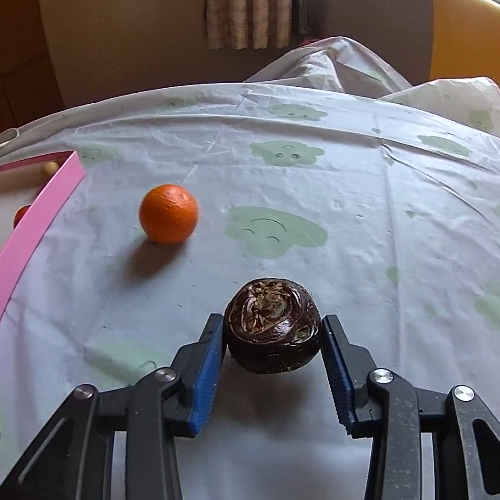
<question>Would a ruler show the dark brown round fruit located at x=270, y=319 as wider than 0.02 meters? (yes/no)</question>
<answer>yes</answer>
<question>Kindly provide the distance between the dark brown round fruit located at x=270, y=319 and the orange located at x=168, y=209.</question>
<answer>~0.095 meters</answer>
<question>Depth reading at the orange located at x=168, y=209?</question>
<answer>~0.158 meters</answer>
